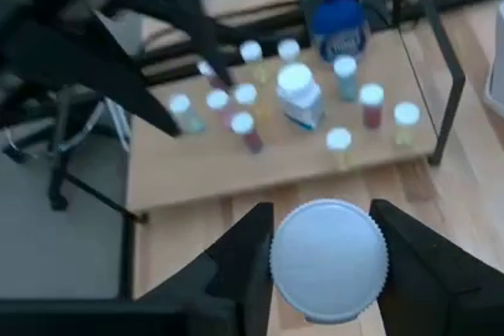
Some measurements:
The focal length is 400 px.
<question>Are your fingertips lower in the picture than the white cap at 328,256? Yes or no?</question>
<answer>no</answer>
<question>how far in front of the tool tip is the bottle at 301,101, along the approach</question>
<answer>35.9 centimeters</answer>
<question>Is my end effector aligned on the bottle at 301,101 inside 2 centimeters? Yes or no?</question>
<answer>no</answer>
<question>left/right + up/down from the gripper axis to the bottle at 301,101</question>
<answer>right 1.3 centimeters, then down 5.2 centimeters</answer>
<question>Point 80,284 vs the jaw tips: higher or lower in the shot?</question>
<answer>lower</answer>
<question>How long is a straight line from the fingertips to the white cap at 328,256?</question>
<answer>2.1 centimeters</answer>
